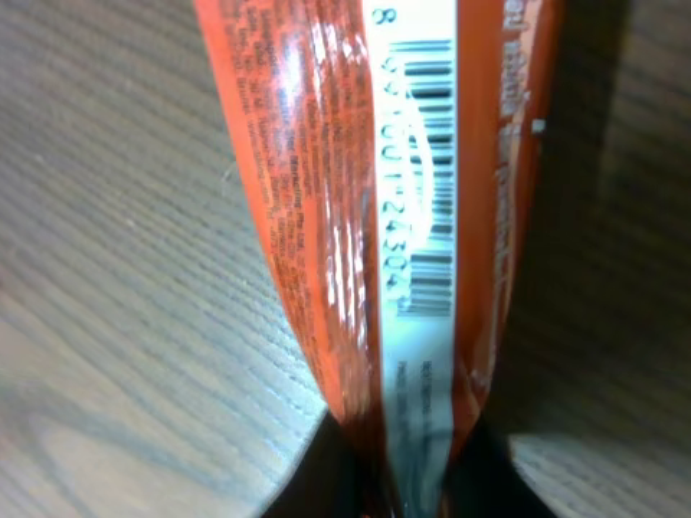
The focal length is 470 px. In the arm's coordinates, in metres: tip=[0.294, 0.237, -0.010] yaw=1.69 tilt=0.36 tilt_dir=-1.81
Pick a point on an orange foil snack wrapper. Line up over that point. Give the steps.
Orange foil snack wrapper: at (383, 92)
Spot straight below the gripper: (400, 413)
Error right in the image ≈ 0.006 m (as if seen from straight overhead; perspective puts the point's pixel left of the landing spot)
Error up in the image ≈ 0.064 m
Image right, in the arm's axes = (cos(yaw), sin(yaw)) = (cos(1.69), sin(1.69)) = (-0.119, 0.993)
Image up, in the arm's axes = (-sin(yaw), cos(yaw)) = (-0.993, -0.119)
Move = error right * image right + error up * image up = 0.006 * (-0.119, 0.993) + 0.064 * (-0.993, -0.119) = (-0.064, -0.002) m
Goal = tip + move = (0.294, 0.237) + (-0.064, -0.002) = (0.230, 0.235) m
Distance to move = sqrt((-0.064)^2 + (-0.002)^2) = 0.064 m
Already lined up (within 0.02 m)? 0.064 >= 0.02, so no
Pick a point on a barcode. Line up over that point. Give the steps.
Barcode: at (428, 56)
Spot straight below the gripper: (400, 413)
Error right in the image ≈ 0.010 m
Error up in the image ≈ 0.068 m
Image right, in the arm's axes = (cos(yaw), sin(yaw)) = (cos(1.69), sin(1.69)) = (-0.119, 0.993)
Image up, in the arm's axes = (-sin(yaw), cos(yaw)) = (-0.993, -0.119)
Move = error right * image right + error up * image up = 0.010 * (-0.119, 0.993) + 0.068 * (-0.993, -0.119) = (-0.069, 0.002) m
Goal = tip + move = (0.294, 0.237) + (-0.069, 0.002) = (0.225, 0.239) m
Distance to move = sqrt((-0.069)^2 + 0.002^2) = 0.069 m
Already lined up (within 0.02 m)? 0.069 >= 0.02, so no
